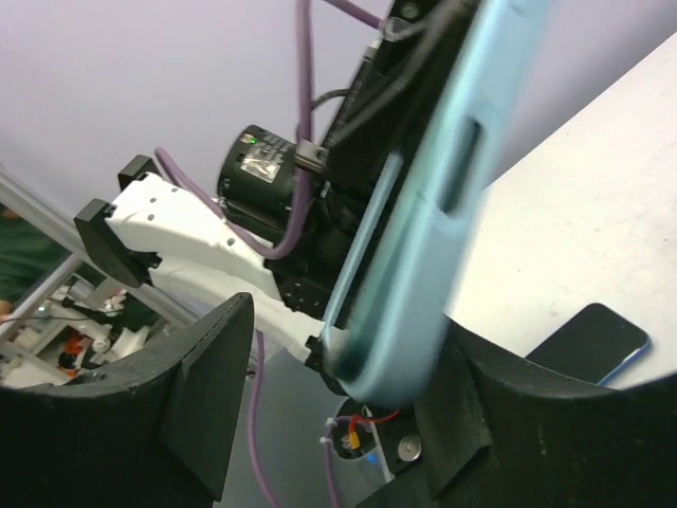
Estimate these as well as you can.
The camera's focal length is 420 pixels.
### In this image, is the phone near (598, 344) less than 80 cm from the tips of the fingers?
Yes.

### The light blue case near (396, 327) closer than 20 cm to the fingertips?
Yes.

